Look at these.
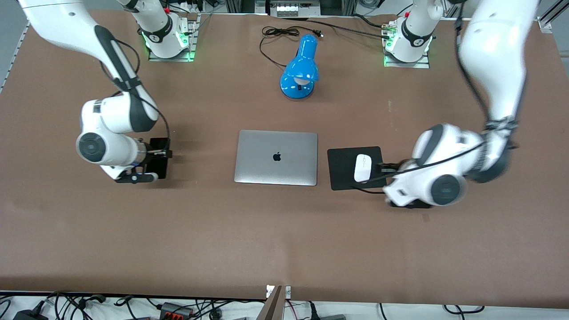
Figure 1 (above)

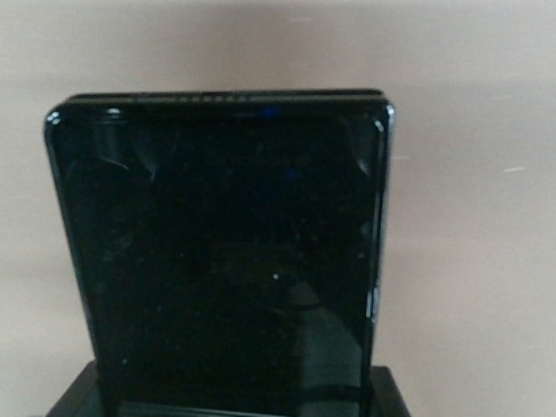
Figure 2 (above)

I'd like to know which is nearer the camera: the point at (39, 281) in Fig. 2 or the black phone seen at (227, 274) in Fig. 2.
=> The black phone seen at (227, 274) in Fig. 2.
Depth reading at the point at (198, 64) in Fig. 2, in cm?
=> Roughly 17.6cm.
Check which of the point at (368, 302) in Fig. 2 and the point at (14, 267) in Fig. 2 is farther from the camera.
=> The point at (14, 267) in Fig. 2.
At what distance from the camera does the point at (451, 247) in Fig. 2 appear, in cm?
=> Roughly 20.5cm.
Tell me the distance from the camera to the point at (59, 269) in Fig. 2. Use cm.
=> Roughly 21.0cm.
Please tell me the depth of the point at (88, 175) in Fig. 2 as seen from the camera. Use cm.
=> Roughly 10.9cm.
